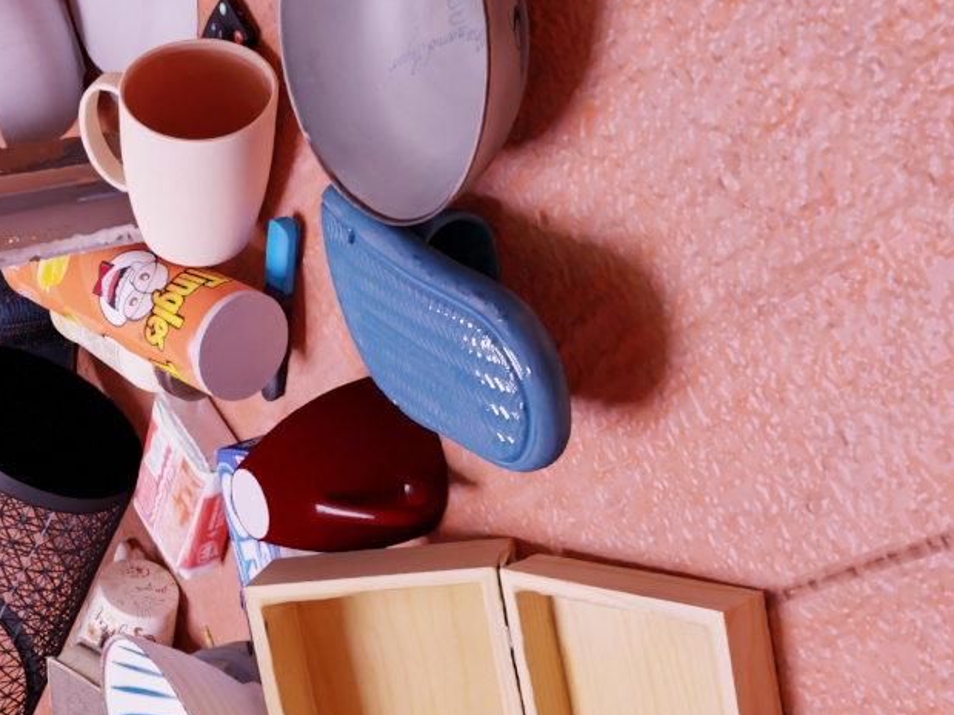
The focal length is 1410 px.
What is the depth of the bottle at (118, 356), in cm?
91.2
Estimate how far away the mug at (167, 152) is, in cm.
76.5
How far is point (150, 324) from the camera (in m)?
0.800
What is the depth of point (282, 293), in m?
0.784
